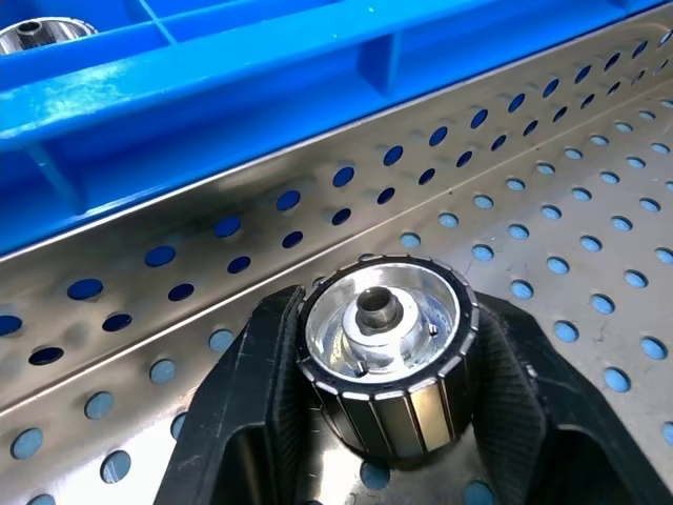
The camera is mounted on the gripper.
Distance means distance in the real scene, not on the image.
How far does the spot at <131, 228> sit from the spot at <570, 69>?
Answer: about 5.5 inches
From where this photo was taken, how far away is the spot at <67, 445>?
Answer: about 3.6 inches
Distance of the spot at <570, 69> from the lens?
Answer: about 5.3 inches
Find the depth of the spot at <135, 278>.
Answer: about 3.6 inches
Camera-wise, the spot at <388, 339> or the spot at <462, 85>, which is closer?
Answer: the spot at <388, 339>
